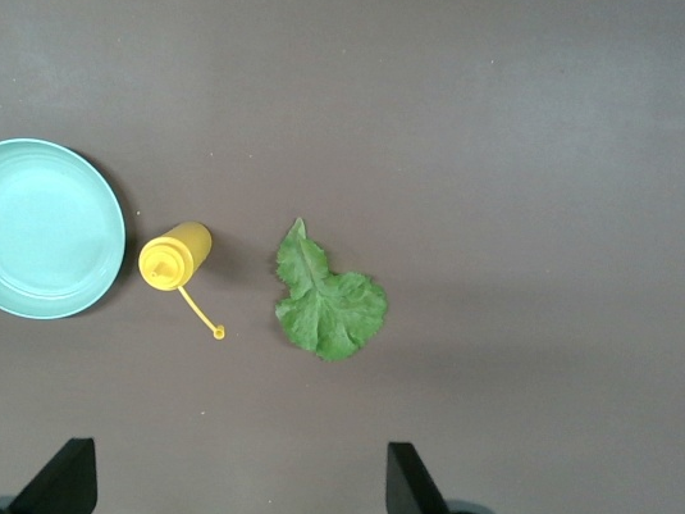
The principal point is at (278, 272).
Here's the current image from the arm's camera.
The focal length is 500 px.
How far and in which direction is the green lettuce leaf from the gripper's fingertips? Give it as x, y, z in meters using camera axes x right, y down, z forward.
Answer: (0.072, -0.011, 0.412)
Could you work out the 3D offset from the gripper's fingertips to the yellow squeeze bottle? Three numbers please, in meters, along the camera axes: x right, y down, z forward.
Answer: (-0.079, -0.073, 0.251)
